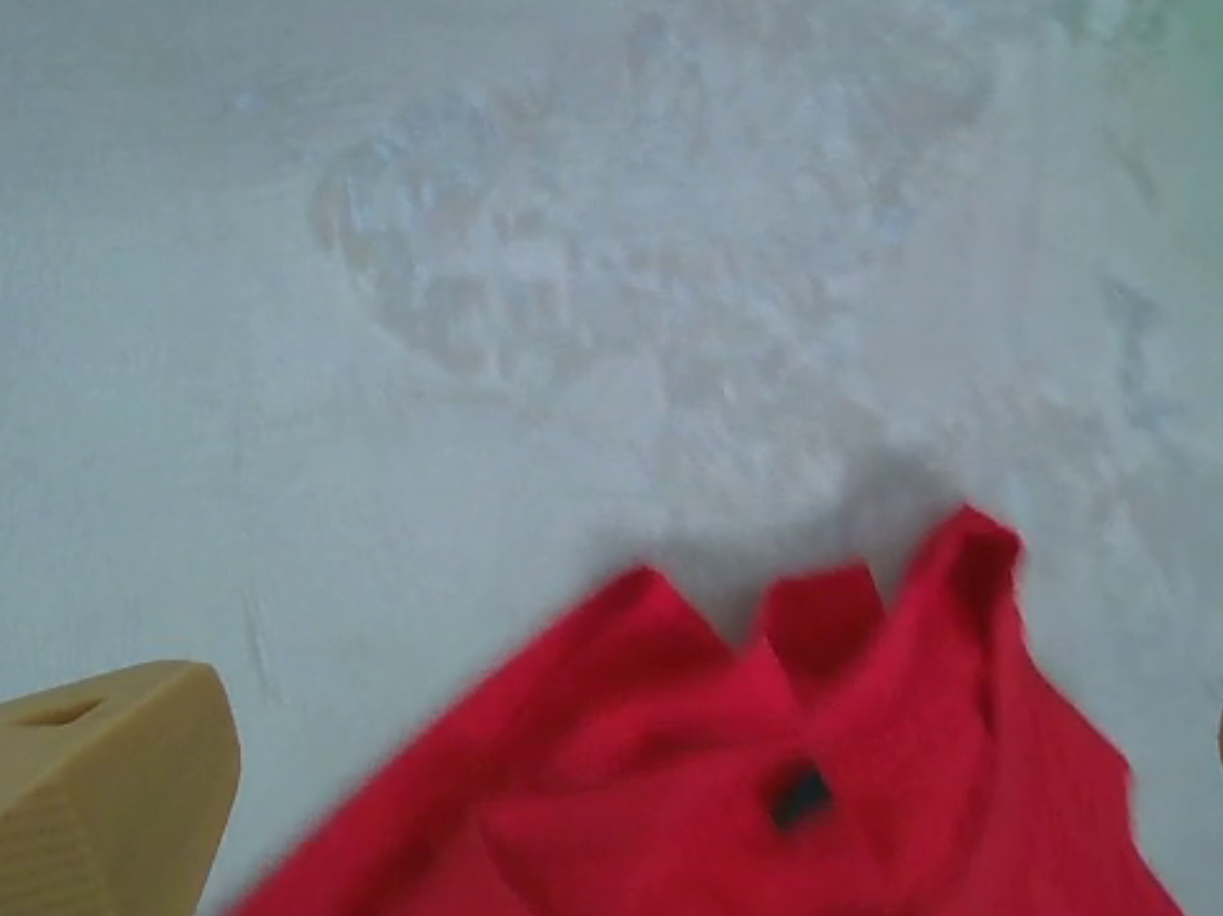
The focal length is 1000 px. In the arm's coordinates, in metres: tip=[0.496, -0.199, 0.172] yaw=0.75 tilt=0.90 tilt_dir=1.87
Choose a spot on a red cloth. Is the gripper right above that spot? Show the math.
Red cloth: pixel (592, 802)
Spot straight below the gripper: (385, 674)
Gap right in the picture ≈ 0.043 m
Gap up in the picture ≈ -0.027 m
Picture right, in the arm's axes = (cos(yaw), sin(yaw)) = (cos(0.75), sin(0.75)) = (0.732, 0.682)
Picture up, in the arm's axes = (-sin(yaw), cos(yaw)) = (-0.682, 0.732)
Move = gap right × picture right + gap up × picture up = 0.043 × (0.732, 0.682) + (-0.027) × (-0.682, 0.732) = (0.050, 0.010) m
Goal = tip + move = (0.496, -0.199) + (0.050, 0.010) = (0.546, -0.189) m
Length of the move = √(0.050² + 0.010²) = 0.051 m
Lined up (within 0.02 m)? 0.051 ≥ 0.02, so no
